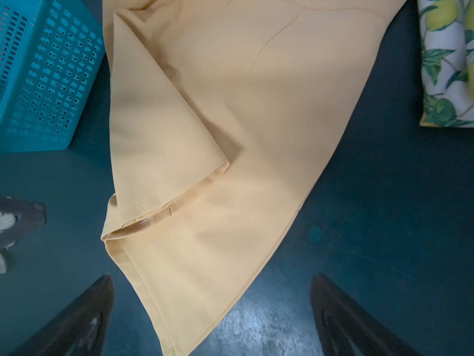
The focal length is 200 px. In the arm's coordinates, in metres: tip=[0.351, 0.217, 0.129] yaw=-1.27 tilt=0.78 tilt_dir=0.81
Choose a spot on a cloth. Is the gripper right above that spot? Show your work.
Cloth: pixel (237, 79)
Going straight down, the gripper lands at: (259, 248)
Gap right in the image ≈ -0.013 m
Gap up in the image ≈ 0.170 m
Image right, in the arm's axes = (cos(yaw), sin(yaw)) = (cos(-1.27), sin(-1.27)) = (0.296, -0.955)
Image up, in the arm's axes = (-sin(yaw), cos(yaw)) = (0.955, 0.296)
Move = gap right · image right + gap up · image up = -0.013 · (0.296, -0.955) + 0.170 · (0.955, 0.296) = (0.159, 0.063) m
Target = tip + move = (0.351, 0.217) + (0.159, 0.063) = (0.510, 0.280) m
Length of the move = √(0.159² + 0.063²) = 0.171 m
Lined up (within 0.02 m)? 0.171 ≥ 0.02, so no
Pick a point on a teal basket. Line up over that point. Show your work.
Teal basket: pixel (20, 56)
Going straight down, the gripper lands at: (259, 248)
Gap right in the image ≈ -0.241 m
Gap up in the image ≈ 0.201 m
Image right, in the arm's axes = (cos(yaw), sin(yaw)) = (cos(-1.27), sin(-1.27)) = (0.296, -0.955)
Image up, in the arm's axes = (-sin(yaw), cos(yaw)) = (0.955, 0.296)
Move = gap right · image right + gap up · image up = -0.241 · (0.296, -0.955) + 0.201 · (0.955, 0.296) = (0.121, 0.290) m
Target = tip + move = (0.351, 0.217) + (0.121, 0.290) = (0.472, 0.507) m
Length of the move = √(0.121² + 0.290²) = 0.314 m
Lined up before the move (within 0.02 m)? 0.314 ≥ 0.02, so no
